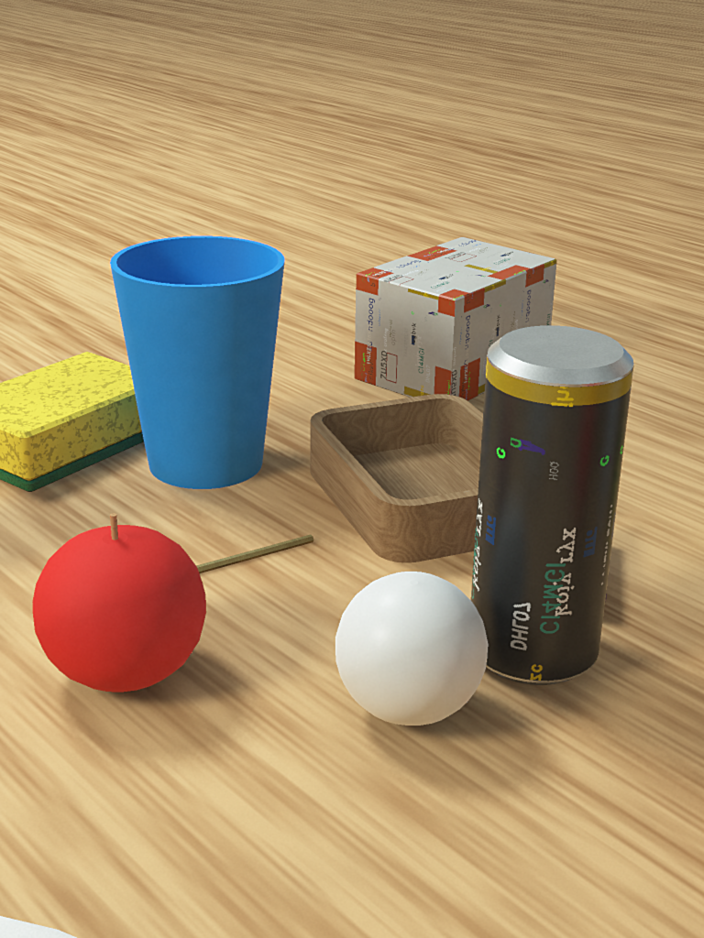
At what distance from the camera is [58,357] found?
0.813 m

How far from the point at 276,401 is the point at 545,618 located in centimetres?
31.0

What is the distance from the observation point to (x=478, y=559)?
1.627 ft

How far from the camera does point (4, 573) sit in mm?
572

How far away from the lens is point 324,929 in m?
0.388

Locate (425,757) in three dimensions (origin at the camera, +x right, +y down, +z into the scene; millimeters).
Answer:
(27, 105, 462)

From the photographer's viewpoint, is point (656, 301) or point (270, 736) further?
point (656, 301)

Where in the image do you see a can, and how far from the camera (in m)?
[548,498], 0.462 m

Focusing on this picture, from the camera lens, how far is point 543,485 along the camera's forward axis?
460mm

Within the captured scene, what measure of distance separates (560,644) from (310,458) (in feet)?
0.709

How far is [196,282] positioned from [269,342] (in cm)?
6.7

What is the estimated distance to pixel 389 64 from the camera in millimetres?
1924

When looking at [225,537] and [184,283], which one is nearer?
[225,537]

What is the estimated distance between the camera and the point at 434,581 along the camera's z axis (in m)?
0.465

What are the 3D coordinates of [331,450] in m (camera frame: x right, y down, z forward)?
(-0.010, -0.009, 0.630)

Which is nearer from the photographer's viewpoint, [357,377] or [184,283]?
[184,283]

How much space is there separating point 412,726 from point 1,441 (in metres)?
0.281

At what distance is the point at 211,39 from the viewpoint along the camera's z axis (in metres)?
2.135
